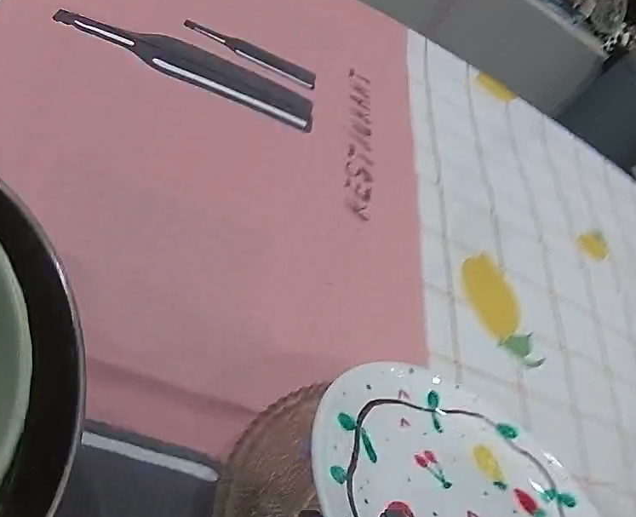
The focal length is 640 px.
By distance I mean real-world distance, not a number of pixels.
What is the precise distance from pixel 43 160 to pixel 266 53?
7.78 inches

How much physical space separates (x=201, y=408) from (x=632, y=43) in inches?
69.48

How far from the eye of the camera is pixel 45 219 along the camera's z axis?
25.5 centimetres

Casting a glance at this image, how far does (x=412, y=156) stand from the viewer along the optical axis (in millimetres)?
435

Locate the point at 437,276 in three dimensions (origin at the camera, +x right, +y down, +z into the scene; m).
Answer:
(0.069, 0.010, 0.368)

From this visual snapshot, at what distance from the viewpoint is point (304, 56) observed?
0.445 metres

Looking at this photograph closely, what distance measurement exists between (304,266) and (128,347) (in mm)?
106

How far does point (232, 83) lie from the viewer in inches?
15.01

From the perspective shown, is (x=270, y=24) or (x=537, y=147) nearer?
(x=270, y=24)

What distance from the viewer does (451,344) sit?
337 mm

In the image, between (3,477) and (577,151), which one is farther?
(577,151)

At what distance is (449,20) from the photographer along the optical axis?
1.516m

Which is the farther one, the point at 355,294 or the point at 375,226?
the point at 375,226

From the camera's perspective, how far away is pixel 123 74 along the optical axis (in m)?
0.338

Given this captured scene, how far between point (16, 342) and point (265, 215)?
0.687 ft

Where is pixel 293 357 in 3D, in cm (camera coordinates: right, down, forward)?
(-1.1, 4.3, 27.6)

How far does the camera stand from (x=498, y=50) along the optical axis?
1568mm

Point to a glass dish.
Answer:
(264,478)

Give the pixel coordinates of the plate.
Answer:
(442, 462)
